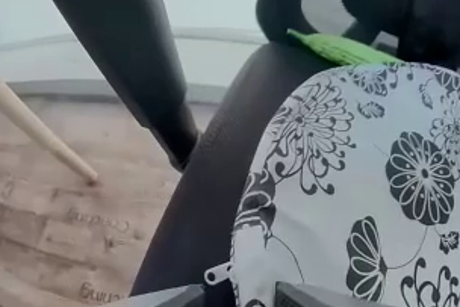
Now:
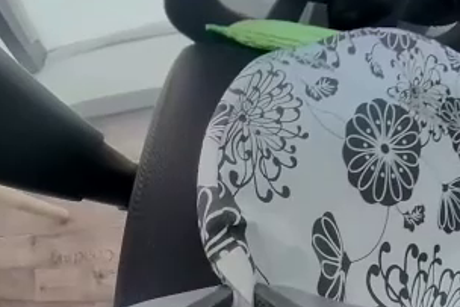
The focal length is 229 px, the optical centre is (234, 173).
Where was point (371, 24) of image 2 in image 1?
[431, 62]
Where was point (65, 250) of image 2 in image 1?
[84, 210]
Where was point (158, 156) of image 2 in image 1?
[226, 121]
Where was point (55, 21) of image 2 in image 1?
hidden
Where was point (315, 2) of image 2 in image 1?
[388, 32]
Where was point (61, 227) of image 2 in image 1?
[87, 187]
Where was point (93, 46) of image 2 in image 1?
hidden
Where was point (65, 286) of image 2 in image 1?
[73, 243]
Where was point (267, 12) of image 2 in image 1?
[343, 32]
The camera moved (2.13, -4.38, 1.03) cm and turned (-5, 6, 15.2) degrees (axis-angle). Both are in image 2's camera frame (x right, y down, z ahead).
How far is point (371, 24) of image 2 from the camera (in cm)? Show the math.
Same point in image 1: (431, 62)
Lens distortion: too large to triangulate
Depth by eye ≈ 22.9 cm
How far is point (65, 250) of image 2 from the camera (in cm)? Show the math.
Same point in image 1: (84, 210)
Lens distortion: too large to triangulate
Depth by eye ≈ 56.5 cm
